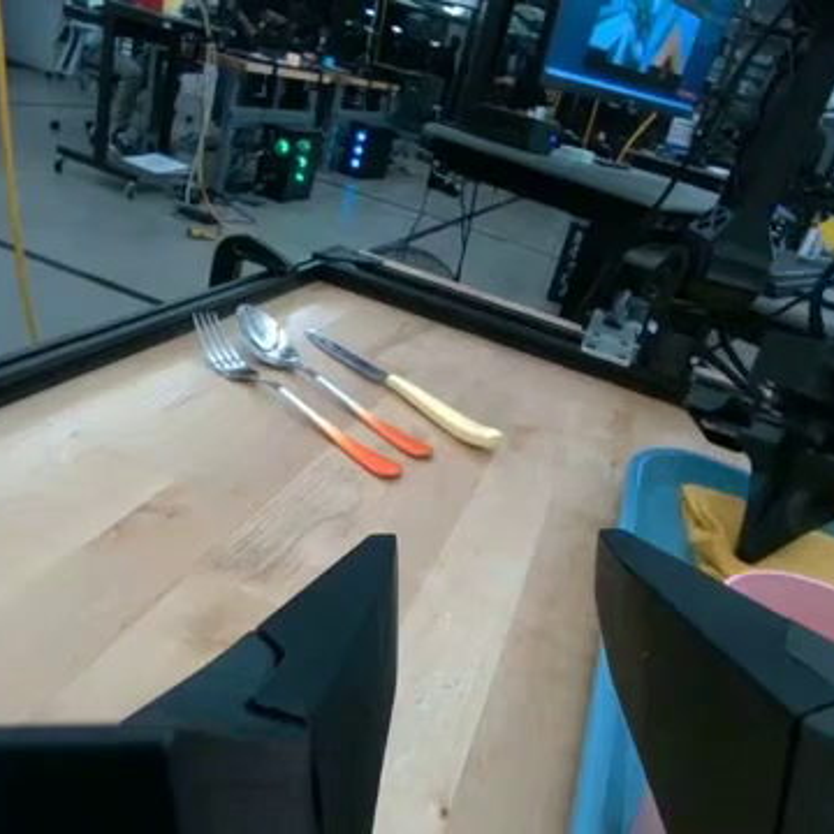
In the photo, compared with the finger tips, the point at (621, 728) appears lower.
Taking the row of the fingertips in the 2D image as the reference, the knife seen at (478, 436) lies above it.
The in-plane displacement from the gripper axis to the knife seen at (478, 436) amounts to 29 millimetres right and 134 millimetres down.
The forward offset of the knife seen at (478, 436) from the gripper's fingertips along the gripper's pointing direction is 401 millimetres.
